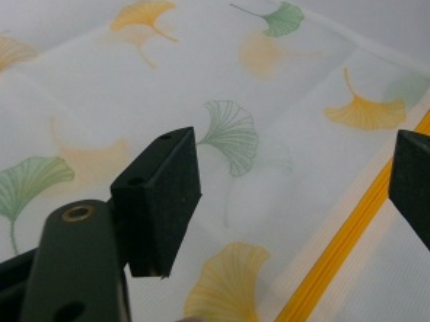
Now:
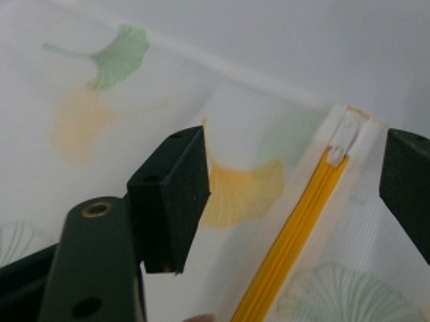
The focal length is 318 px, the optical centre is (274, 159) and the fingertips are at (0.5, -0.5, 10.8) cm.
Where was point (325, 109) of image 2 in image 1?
out of view
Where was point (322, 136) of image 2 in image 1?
out of view
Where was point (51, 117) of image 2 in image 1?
[240, 47]
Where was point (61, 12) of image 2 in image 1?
out of view
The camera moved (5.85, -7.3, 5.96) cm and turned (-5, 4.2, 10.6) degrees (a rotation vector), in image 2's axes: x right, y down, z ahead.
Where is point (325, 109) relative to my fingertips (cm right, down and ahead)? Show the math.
Match in image 1: out of view, so can't triangulate
Estimated depth: about 17.3 cm
Right of the camera = (x - centre x) * depth / focal length = (325 - 274) * 17.3 / 318 = 2.8 cm
Down from the camera = (y - centre y) * depth / focal length = (109 - 159) * 17.3 / 318 = -2.7 cm
Offset = (right, down, depth) - fingertips = (2.8, -2.7, 17.3) - (0.5, -0.5, 10.8) = (2.3, -2.2, 6.5) cm
Between the fingers? no
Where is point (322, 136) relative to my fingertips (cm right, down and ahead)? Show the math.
Match in image 1: out of view, so can't triangulate
Estimated depth: about 16.3 cm
Right of the camera = (x - centre x) * depth / focal length = (322 - 274) * 16.3 / 318 = 2.5 cm
Down from the camera = (y - centre y) * depth / focal length = (136 - 159) * 16.3 / 318 = -1.2 cm
Offset = (right, down, depth) - fingertips = (2.5, -1.2, 16.3) - (0.5, -0.5, 10.8) = (2.0, -0.7, 5.5) cm
Between the fingers? no
